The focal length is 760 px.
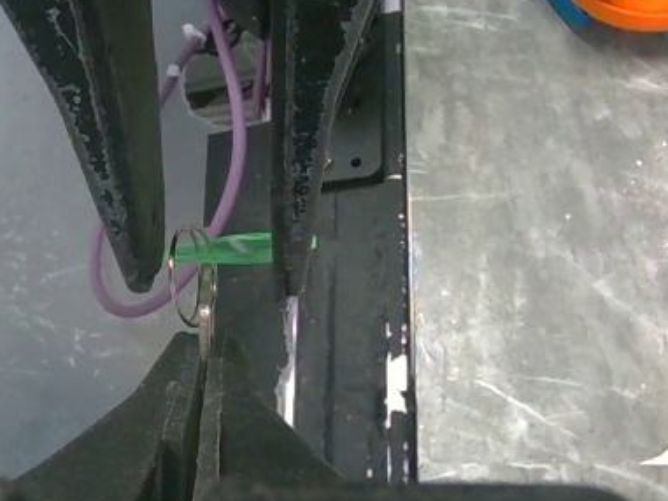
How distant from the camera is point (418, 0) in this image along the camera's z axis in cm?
48.8

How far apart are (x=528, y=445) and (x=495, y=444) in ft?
0.050

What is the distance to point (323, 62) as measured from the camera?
0.346ft

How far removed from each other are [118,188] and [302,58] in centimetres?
3.6

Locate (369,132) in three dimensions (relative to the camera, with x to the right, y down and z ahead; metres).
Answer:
(0.019, -0.070, 0.457)

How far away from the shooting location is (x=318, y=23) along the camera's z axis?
102mm

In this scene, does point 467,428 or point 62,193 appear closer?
point 467,428

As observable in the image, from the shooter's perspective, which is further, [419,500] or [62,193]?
[62,193]

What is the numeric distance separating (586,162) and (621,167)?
0.017 metres

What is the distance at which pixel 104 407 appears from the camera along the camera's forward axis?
44.8 centimetres

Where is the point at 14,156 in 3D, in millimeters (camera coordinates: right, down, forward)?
(-239, -70, 544)

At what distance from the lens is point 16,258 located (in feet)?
1.674

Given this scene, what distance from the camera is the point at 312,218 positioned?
0.123 metres

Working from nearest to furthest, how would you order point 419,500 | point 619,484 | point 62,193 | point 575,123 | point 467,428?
point 419,500
point 619,484
point 467,428
point 575,123
point 62,193

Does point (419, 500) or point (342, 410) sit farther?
point (342, 410)

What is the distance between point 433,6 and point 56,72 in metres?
0.413

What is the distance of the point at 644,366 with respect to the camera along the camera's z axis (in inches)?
14.82

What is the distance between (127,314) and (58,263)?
0.073m

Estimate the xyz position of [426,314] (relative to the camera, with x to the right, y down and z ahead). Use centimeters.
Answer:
(4.8, 3.4, 41.5)

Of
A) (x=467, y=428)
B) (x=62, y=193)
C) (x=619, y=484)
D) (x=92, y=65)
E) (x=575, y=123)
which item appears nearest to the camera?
(x=92, y=65)

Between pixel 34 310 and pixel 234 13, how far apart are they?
0.781ft

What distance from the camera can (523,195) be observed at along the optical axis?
423 millimetres

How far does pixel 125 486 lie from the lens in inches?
2.85
